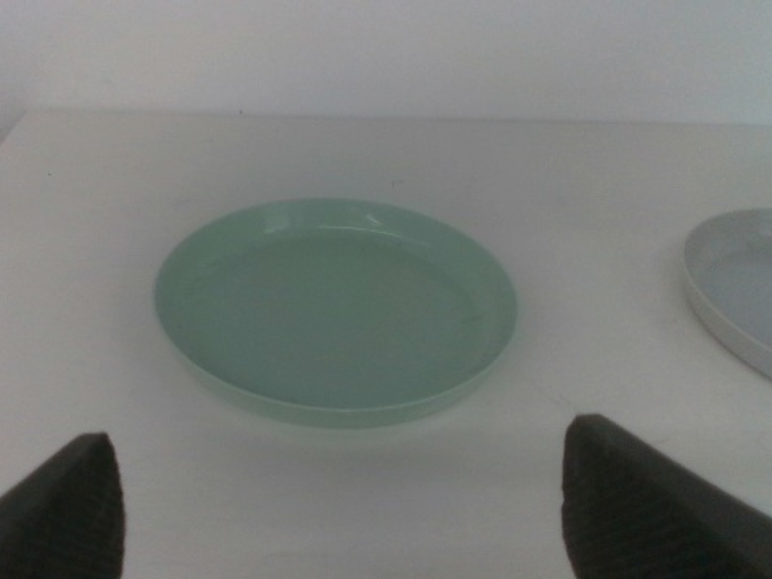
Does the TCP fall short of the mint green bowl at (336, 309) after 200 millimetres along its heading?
yes

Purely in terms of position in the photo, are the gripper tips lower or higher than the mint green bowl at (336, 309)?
lower

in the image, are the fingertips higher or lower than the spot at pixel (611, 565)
higher

